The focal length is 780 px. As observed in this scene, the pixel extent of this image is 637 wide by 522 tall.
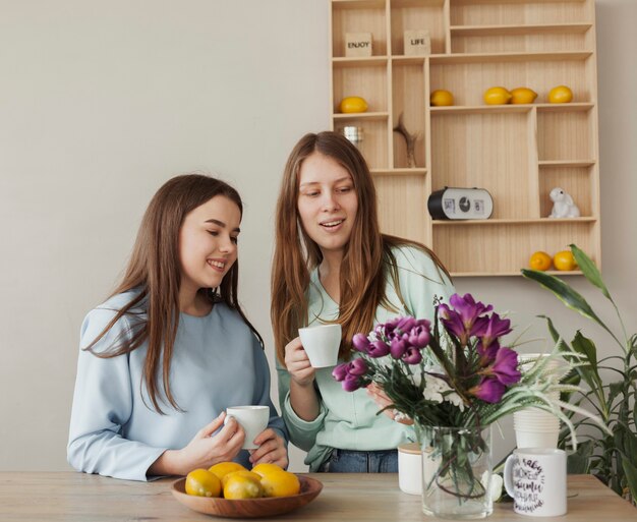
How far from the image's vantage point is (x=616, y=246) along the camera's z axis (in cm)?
336

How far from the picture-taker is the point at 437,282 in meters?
1.71

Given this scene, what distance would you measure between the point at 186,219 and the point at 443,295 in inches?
23.3

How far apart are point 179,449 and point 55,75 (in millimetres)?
2368

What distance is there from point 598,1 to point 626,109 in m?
0.49

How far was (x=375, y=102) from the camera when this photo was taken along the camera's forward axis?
3396 millimetres

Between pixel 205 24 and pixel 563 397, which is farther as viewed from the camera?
pixel 205 24

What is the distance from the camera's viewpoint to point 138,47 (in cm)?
342

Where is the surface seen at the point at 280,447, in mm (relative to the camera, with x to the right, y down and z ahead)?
(-78, 378, 1574)

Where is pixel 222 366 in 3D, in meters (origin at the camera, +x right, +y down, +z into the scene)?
(-0.21, 0.23, 1.68)

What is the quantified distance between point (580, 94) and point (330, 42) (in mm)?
1105

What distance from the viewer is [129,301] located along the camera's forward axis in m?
1.65

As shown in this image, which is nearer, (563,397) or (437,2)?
(563,397)

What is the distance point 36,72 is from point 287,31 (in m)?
1.12

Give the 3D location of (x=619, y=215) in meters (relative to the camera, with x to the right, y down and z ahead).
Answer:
(1.31, -0.20, 3.37)

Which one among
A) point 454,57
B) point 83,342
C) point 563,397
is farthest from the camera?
point 454,57

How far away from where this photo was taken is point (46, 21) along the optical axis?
343 cm

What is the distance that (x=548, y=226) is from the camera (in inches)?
132

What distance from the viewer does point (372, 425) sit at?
165 cm

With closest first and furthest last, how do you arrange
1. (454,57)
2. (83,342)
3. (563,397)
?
1. (83,342)
2. (563,397)
3. (454,57)

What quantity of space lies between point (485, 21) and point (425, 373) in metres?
2.60

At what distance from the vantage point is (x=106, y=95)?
3414 millimetres

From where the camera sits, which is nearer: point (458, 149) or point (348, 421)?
point (348, 421)
